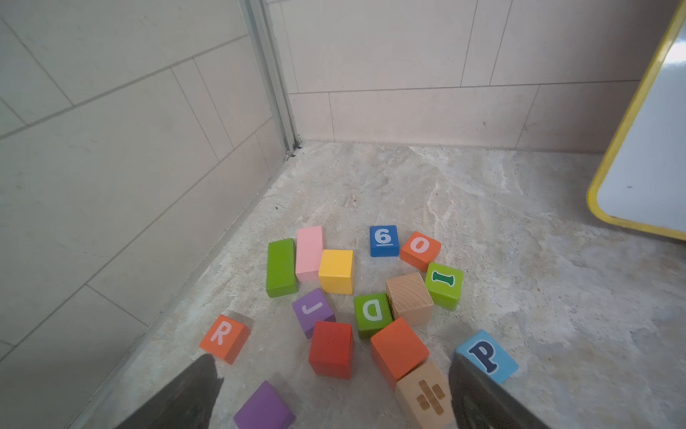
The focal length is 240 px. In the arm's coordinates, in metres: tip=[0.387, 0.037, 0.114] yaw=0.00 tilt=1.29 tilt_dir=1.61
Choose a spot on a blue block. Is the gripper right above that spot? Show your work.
Blue block: pixel (482, 350)
Going straight down, the gripper lands at: (356, 418)
Error right in the image ≈ 0.092 m
Error up in the image ≈ 0.030 m
Image right, in the arm's axes = (cos(yaw), sin(yaw)) = (cos(0.00), sin(0.00)) = (1.000, 0.000)
Image up, in the arm's axes = (-sin(yaw), cos(yaw)) = (0.000, 1.000)
Move = error right × image right + error up × image up = 0.092 × (1.000, 0.000) + 0.030 × (0.000, 1.000) = (0.092, 0.030) m
Target = tip + move = (0.387, 0.037) + (0.092, 0.030) = (0.479, 0.067) m
Distance to move = √(0.092² + 0.030²) = 0.097 m
Lined up (within 0.02 m)? 0.097 ≥ 0.02, so no
